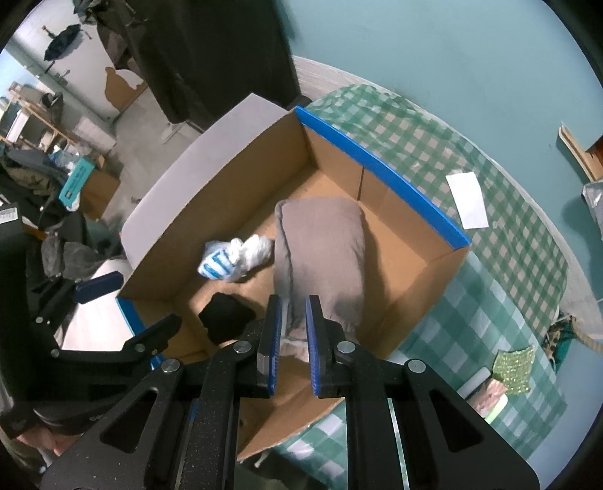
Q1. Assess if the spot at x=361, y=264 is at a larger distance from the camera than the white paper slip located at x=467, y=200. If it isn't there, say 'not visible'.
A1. No.

